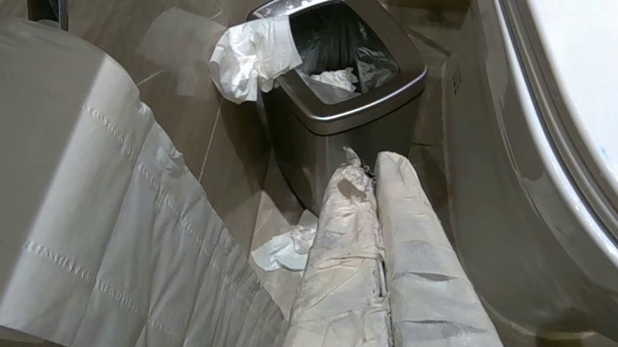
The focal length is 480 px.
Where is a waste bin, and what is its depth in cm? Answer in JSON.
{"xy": [327, 117], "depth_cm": 56.7}
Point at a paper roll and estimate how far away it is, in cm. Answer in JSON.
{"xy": [42, 231], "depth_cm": 14.8}
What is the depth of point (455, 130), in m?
0.841
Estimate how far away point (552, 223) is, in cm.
39.4
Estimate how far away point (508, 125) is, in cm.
44.9
